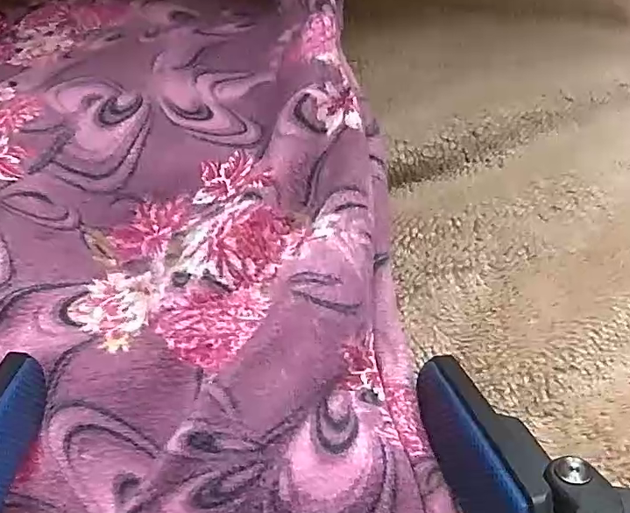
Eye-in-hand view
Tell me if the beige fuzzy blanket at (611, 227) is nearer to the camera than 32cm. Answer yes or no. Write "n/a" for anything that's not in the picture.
yes

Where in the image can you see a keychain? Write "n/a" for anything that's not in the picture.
n/a

